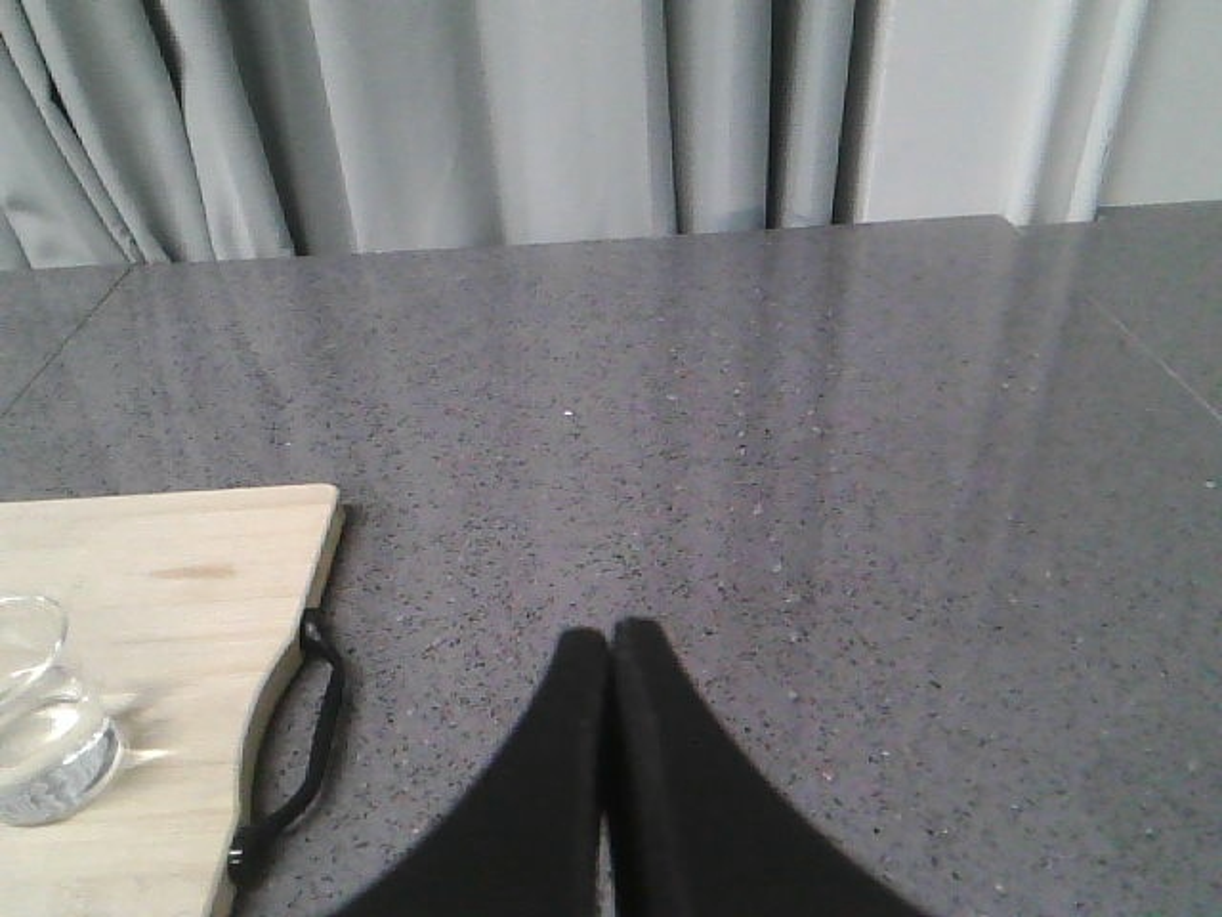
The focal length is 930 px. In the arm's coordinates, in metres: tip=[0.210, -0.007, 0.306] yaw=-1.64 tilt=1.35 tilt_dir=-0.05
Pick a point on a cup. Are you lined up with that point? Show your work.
Cup: at (62, 744)
Where the gripper would land if it went straight down: below the image
Error right in the image ~ -0.190 m
Error up in the image ~ 0.120 m
Image right, in the arm's axes = (cos(yaw), sin(yaw)) = (cos(-1.64), sin(-1.64)) = (-0.069, -0.998)
Image up, in the arm's axes = (-sin(yaw), cos(yaw)) = (0.998, -0.069)
Move = error right * image right + error up * image up = -0.190 * (-0.069, -0.998) + 0.120 * (0.998, -0.069) = (0.133, 0.181) m
New position = tip + move = (0.210, -0.007) + (0.133, 0.181) = (0.343, 0.174) m
Length of the move = sqrt(0.133**2 + 0.181**2) = 0.225 m
Lined up (within 0.02 m)? 0.225 >= 0.02, so no
